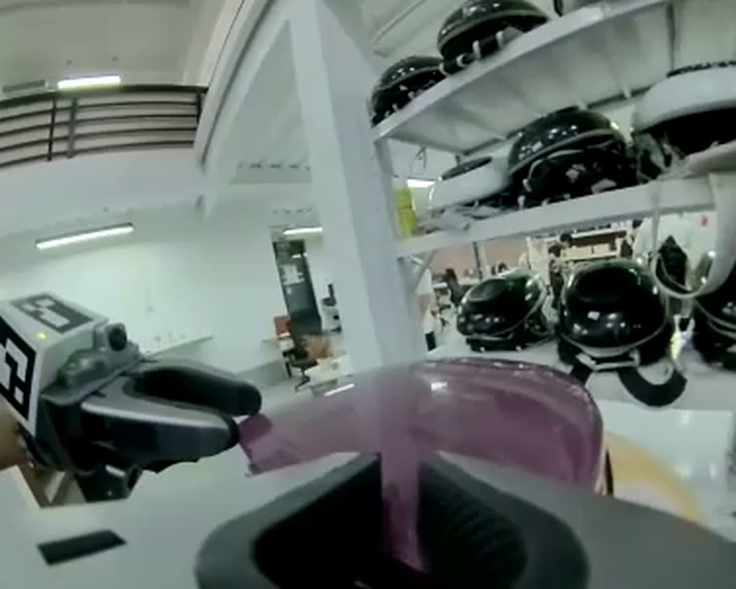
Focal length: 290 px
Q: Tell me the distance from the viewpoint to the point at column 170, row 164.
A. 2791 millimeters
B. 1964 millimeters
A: A
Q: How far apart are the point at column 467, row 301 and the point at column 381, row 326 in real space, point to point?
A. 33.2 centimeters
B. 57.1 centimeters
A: A
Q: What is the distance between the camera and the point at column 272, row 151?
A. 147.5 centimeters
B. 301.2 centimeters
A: B
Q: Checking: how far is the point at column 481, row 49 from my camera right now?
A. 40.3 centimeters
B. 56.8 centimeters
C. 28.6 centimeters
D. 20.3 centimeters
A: B
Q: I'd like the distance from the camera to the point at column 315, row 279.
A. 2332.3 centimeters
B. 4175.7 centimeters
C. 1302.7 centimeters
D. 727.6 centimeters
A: D
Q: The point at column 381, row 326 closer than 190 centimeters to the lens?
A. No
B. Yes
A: B
